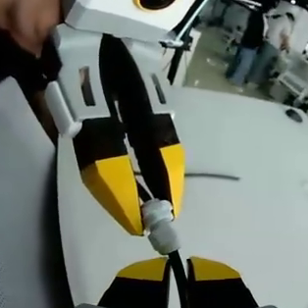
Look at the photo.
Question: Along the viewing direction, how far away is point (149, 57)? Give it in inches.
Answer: The camera is 6 in from point (149, 57).

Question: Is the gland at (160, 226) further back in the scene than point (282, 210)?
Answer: No

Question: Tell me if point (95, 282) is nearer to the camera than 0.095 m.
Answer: No

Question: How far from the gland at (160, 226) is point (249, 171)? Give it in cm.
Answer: It's about 41 cm.

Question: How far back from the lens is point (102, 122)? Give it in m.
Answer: It's about 0.11 m away.

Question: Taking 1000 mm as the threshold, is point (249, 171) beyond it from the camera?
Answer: No

